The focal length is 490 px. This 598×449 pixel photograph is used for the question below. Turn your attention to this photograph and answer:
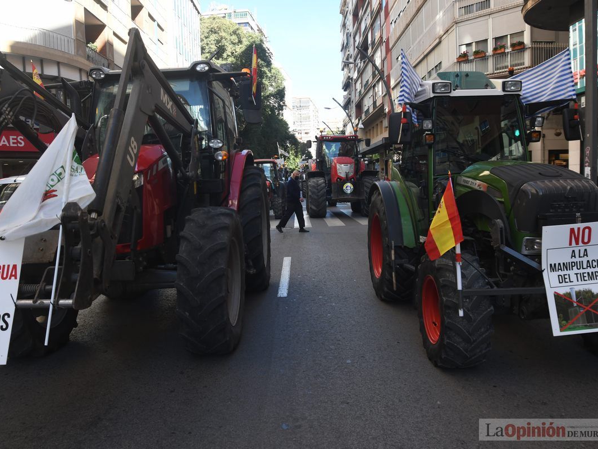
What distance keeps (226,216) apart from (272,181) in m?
15.1

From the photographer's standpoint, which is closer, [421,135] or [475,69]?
[421,135]

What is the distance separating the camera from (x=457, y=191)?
476cm

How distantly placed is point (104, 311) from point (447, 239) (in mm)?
4213

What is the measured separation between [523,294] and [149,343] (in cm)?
335

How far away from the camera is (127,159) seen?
3.38 meters

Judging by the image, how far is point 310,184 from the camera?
17.6 m

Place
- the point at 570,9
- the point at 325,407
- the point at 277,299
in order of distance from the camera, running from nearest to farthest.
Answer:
1. the point at 325,407
2. the point at 277,299
3. the point at 570,9

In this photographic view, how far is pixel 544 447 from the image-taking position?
2.92 meters

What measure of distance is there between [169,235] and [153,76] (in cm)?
155

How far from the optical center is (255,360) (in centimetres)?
427

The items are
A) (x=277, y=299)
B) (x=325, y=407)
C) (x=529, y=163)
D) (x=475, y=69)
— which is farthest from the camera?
(x=475, y=69)

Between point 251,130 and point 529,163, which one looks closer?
point 529,163

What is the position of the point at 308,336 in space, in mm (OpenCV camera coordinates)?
(95, 1118, 4944)

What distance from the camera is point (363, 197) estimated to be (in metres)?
17.7

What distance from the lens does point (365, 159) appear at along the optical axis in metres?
20.3

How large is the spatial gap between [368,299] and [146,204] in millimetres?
3221

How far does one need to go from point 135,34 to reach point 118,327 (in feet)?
10.3

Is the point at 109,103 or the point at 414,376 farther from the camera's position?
the point at 109,103

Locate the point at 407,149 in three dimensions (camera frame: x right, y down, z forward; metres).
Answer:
(1.33, -0.91, 6.06)

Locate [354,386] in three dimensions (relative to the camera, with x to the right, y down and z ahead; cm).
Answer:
(42, 123, 376)

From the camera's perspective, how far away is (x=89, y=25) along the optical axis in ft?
79.0

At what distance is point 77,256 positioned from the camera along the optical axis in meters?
2.99
